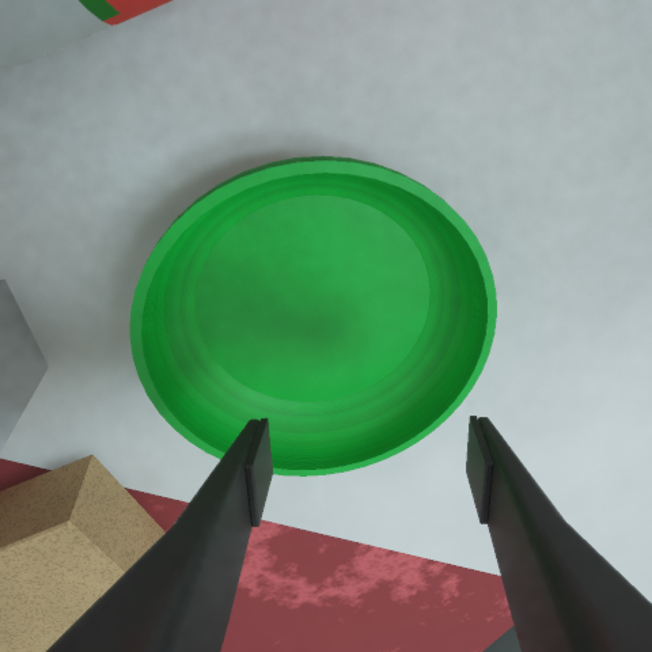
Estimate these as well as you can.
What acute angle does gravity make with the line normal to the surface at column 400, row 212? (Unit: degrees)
38

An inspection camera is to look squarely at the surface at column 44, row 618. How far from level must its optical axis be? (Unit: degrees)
90

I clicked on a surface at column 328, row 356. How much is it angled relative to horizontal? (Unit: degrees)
0

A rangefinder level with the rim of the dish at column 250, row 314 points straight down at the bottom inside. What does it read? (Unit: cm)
2

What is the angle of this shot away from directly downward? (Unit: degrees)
31

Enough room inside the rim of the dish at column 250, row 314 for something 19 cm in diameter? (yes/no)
No

